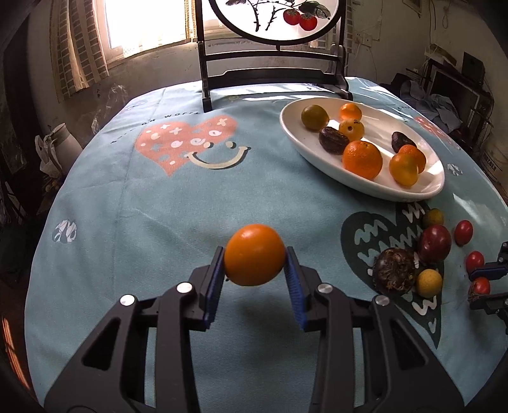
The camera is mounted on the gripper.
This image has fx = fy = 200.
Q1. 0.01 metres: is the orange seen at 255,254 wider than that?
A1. Yes.

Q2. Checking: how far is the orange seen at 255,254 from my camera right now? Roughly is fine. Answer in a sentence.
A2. Measured from the camera, the orange seen at 255,254 is 10 centimetres away.

